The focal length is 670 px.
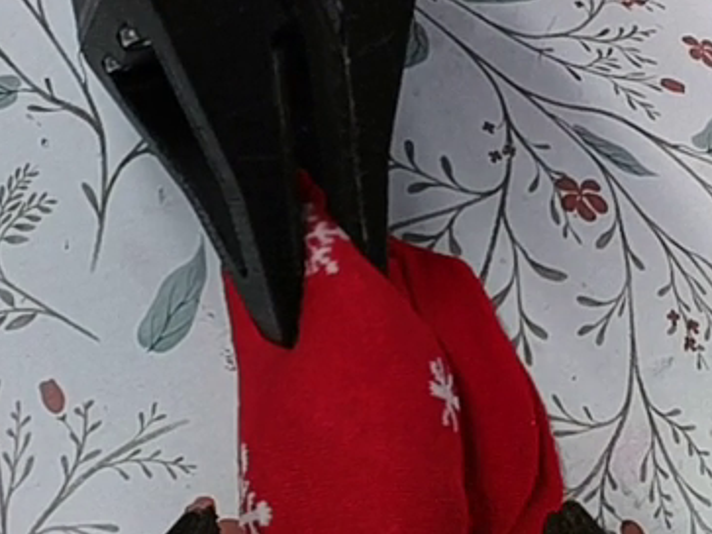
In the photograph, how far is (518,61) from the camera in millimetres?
203

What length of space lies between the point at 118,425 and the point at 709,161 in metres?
0.186

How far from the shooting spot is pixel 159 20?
8.6cm

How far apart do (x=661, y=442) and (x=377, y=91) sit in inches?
4.25

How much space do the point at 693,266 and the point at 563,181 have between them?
0.045 meters

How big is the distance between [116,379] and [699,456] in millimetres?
140

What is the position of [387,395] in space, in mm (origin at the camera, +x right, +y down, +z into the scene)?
(5, 20, 105)

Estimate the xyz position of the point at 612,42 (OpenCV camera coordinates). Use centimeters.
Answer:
(9.0, -7.7, 21.3)

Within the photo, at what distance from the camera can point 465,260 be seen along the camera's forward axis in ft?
0.551

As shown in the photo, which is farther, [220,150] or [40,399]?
[40,399]

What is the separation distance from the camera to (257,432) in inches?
4.39

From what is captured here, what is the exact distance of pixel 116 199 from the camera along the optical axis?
0.168 m

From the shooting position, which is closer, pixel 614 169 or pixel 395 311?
pixel 395 311

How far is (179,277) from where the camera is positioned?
15.9 centimetres

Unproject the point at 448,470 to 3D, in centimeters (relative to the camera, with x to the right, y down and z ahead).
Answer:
(1.5, 3.3, 10.4)

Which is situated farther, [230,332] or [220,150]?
[230,332]

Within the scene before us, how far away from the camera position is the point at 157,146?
0.128 metres

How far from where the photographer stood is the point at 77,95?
0.603ft

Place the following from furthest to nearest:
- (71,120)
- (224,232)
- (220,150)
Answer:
(71,120)
(224,232)
(220,150)

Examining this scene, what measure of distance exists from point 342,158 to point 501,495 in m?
0.073

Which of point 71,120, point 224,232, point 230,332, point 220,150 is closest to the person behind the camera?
point 220,150

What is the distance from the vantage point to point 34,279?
155mm

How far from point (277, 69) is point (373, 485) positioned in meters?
0.065
